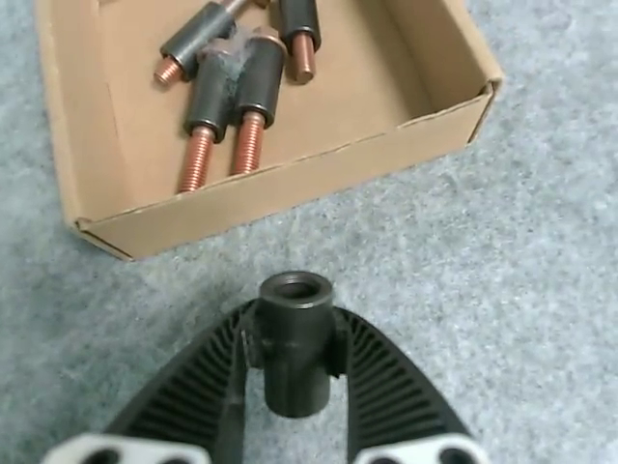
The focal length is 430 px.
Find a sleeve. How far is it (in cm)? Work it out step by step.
Location: (294, 362)
Endpoints: (283, 273), (303, 416)
Apparent size = √((303 − 283)² + (416 − 273)²) = 144 px
True size ≈ 4.0 cm
Distance = focal length × true size / apparent size = 430 × 4.0 / 144 = 11.9 cm
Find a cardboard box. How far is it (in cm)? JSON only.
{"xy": [291, 188], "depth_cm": 16.2}
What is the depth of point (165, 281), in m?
0.171
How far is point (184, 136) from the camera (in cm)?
19.5
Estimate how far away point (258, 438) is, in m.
0.147
